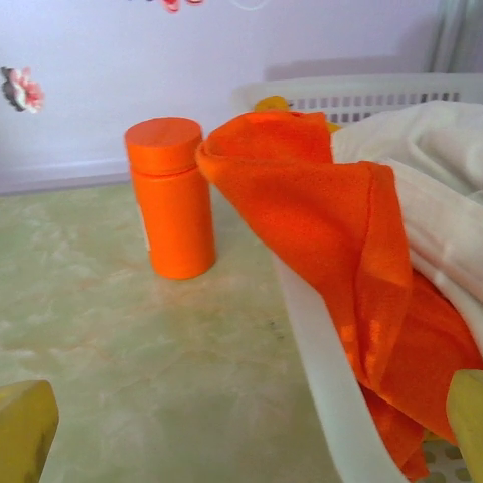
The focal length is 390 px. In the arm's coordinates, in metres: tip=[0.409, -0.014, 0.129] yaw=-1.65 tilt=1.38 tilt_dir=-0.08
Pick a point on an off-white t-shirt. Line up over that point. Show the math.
Off-white t-shirt: pixel (482, 221)
Going straight down, the gripper lands: below the image
Error right in the image: about 0.104 m
Error up in the image: about 0.091 m
Image right, in the arm's axes = (cos(yaw), sin(yaw)) = (cos(-1.65), sin(-1.65)) = (-0.079, -0.997)
Image up, in the arm's axes = (-sin(yaw), cos(yaw)) = (0.997, -0.079)
Move = error right * image right + error up * image up = 0.104 * (-0.079, -0.997) + 0.091 * (0.997, -0.079) = (0.083, -0.111) m
New position = tip + move = (0.409, -0.014) + (0.083, -0.111) = (0.492, -0.125) m
Distance to move = sqrt(0.083^2 + (-0.111)^2) = 0.139 m
Lined up to begin with (within 0.02 m)? 0.139 >= 0.02, so no
